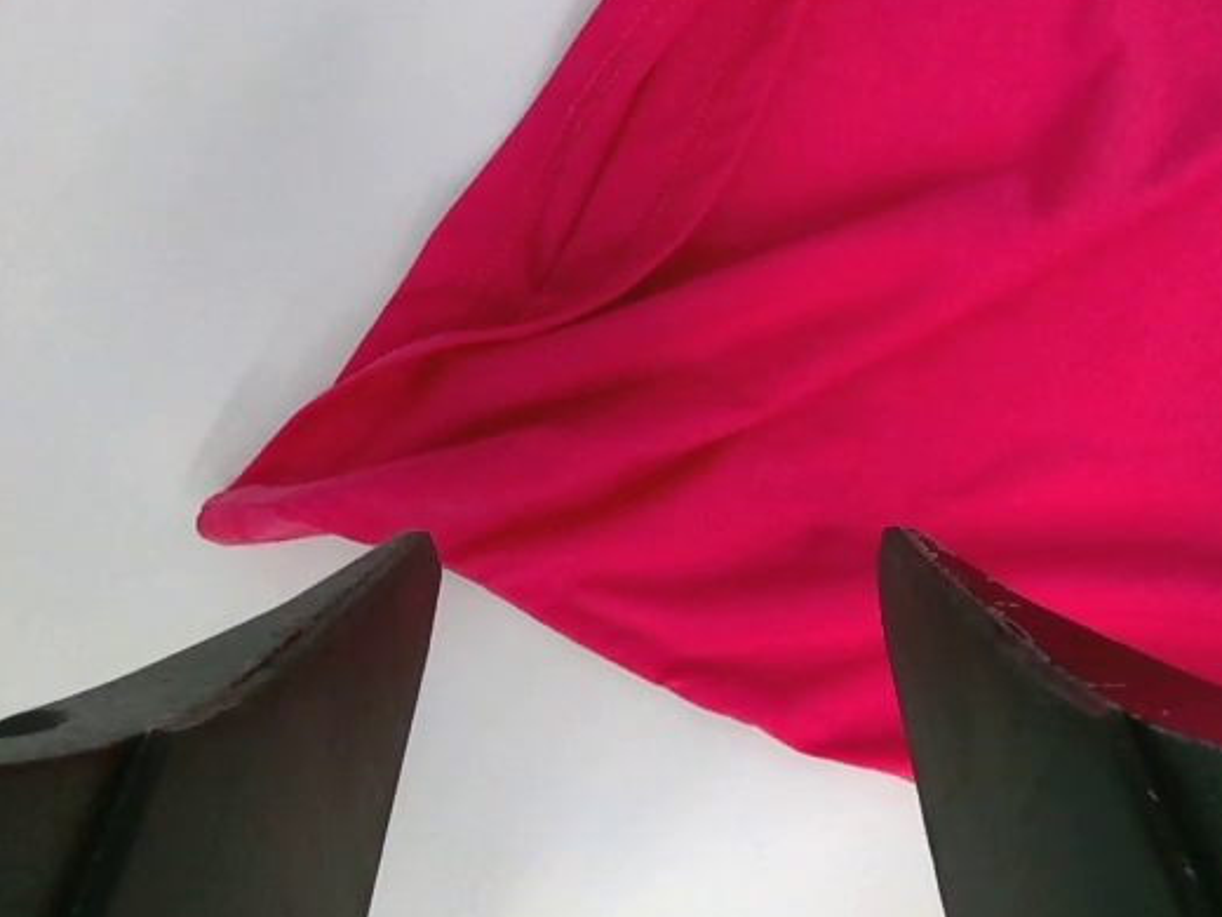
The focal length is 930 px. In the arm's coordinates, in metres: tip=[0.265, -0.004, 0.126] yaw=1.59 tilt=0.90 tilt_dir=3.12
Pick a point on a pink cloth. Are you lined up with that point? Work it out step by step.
Pink cloth: at (962, 208)
Spot straight below the gripper: (642, 492)
Error right in the image ≈ 0.093 m
Error up in the image ≈ 0.080 m
Image right, in the arm's axes = (cos(yaw), sin(yaw)) = (cos(1.59), sin(1.59)) = (-0.019, 1.000)
Image up, in the arm's axes = (-sin(yaw), cos(yaw)) = (-1.000, -0.019)
Move = error right × image right + error up × image up = 0.093 × (-0.019, 1.000) + 0.080 × (-1.000, -0.019) = (-0.082, 0.091) m
Goal = tip + move = (0.265, -0.004) + (-0.082, 0.091) = (0.183, 0.087) m
Distance to move = √((-0.082)² + 0.091²) = 0.122 m
Lined up (within 0.02 m)? 0.122 ≥ 0.02, so no
